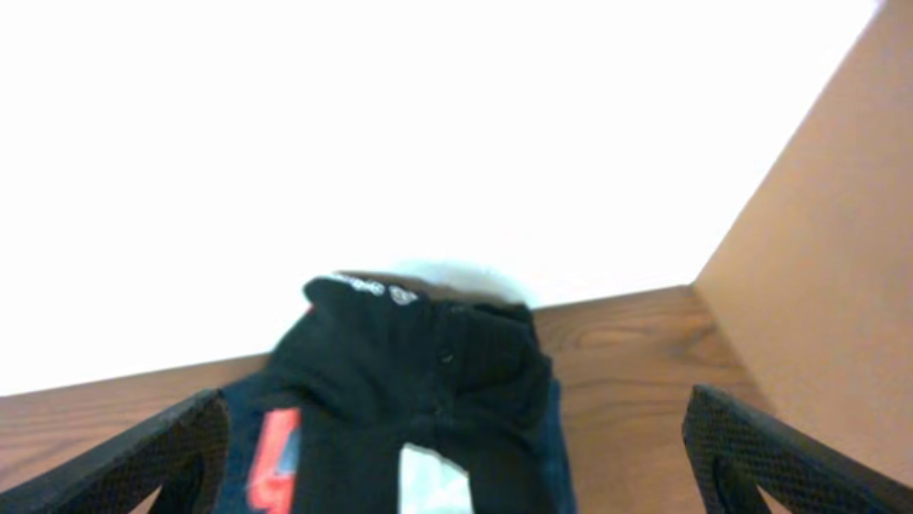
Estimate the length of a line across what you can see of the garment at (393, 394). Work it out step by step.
Real size: about 23.7 cm
Edges: (261, 394), (547, 394)
Apparent size = 547 - 261 = 286 px
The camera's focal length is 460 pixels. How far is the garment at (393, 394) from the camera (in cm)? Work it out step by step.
Distance from the camera = focal length * real size / apparent size = 460 * 23.7 / 286 = 38.1 cm
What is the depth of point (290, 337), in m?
0.397
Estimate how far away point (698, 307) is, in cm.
60.1
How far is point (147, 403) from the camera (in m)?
0.485
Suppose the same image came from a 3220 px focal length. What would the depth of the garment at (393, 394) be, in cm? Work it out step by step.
Distance from the camera = focal length * real size / apparent size = 3220 * 23.7 / 286 = 266.8 cm
